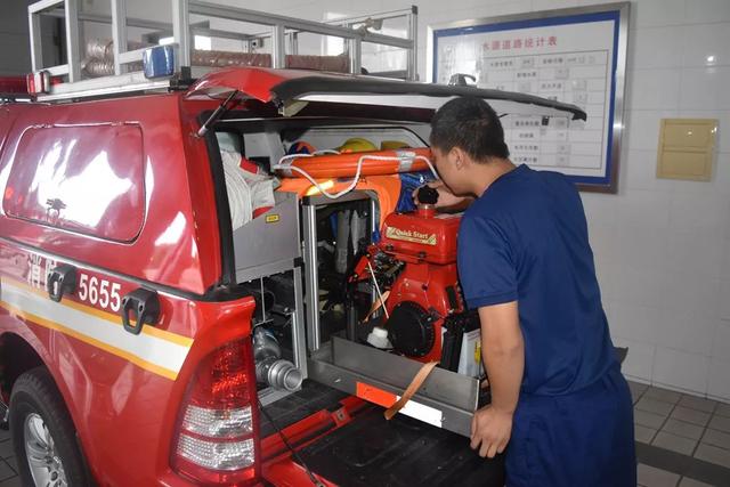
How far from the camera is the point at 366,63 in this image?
6109 mm

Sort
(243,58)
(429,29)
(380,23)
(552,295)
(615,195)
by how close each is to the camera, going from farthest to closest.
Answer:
(429,29) > (615,195) > (380,23) > (243,58) > (552,295)

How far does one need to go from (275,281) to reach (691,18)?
3.51 metres

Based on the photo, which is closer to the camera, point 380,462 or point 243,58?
point 380,462

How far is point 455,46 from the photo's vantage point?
523cm

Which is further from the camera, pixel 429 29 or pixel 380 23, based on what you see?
pixel 429 29

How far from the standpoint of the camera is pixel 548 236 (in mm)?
1888

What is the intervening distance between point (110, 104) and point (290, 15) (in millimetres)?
4808

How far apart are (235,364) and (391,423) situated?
2.49 feet

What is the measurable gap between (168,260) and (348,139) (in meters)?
1.67

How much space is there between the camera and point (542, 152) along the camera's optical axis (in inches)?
190

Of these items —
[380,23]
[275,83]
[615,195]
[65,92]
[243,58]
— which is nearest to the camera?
[275,83]

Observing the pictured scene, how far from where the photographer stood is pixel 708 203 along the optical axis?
13.5 feet

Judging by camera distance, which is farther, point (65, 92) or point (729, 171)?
point (729, 171)

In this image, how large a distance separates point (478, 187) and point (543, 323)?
0.49 metres

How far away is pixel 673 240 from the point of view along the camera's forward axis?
4.27 meters

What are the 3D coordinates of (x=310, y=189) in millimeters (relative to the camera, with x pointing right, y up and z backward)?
(-210, 208, -2320)

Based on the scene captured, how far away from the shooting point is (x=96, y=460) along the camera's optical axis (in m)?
2.07

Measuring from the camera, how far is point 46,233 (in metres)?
2.28

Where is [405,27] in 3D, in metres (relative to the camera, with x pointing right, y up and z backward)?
(0.38, 2.04, -5.65)

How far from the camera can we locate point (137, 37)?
8.12 metres

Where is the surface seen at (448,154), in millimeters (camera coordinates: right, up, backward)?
(280, 297, -1994)

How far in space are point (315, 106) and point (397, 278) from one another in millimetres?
799
